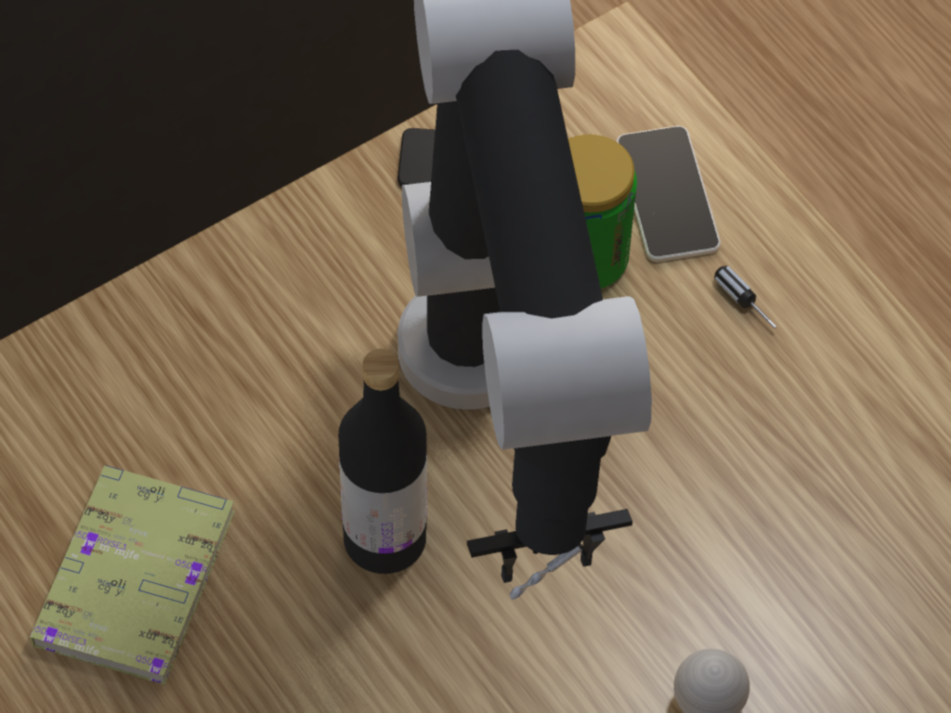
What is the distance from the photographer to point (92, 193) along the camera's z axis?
313.7 centimetres

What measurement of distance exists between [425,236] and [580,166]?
0.735ft

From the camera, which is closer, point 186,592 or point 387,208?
point 186,592

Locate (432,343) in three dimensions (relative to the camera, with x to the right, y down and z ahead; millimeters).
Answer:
(-40, -12, 2749)

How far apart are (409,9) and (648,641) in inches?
35.63

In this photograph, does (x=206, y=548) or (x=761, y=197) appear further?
(x=761, y=197)

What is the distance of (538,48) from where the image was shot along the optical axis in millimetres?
2207

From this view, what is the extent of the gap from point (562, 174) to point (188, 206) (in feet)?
3.761

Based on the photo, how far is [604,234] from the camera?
2748 mm

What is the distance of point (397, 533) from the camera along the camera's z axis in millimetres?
2608

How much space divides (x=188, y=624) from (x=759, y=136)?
1379 mm

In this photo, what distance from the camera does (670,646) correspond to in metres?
2.635

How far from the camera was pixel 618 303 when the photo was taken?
7.086 feet

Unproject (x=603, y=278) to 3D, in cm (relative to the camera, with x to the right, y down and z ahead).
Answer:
(12.2, -7.5, 281.4)

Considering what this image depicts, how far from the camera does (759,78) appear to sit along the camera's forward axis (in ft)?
12.478

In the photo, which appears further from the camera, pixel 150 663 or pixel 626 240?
pixel 626 240

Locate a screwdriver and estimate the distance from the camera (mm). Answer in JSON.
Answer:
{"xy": [737, 290], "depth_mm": 2815}

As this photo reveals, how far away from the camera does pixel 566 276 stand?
84.91 inches
